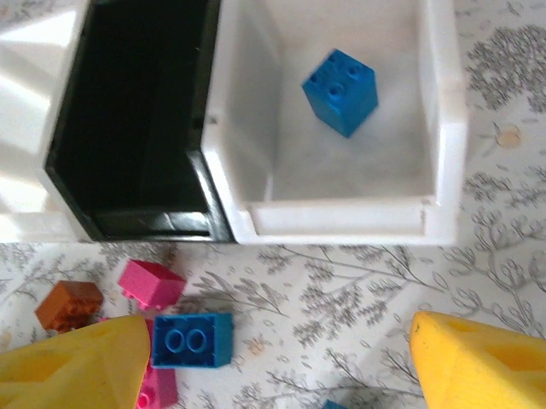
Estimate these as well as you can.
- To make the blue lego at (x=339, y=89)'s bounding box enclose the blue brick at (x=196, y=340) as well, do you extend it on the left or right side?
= left
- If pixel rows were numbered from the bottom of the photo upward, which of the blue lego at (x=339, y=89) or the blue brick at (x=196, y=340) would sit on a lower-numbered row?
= the blue brick
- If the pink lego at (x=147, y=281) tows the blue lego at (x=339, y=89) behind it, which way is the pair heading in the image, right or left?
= left
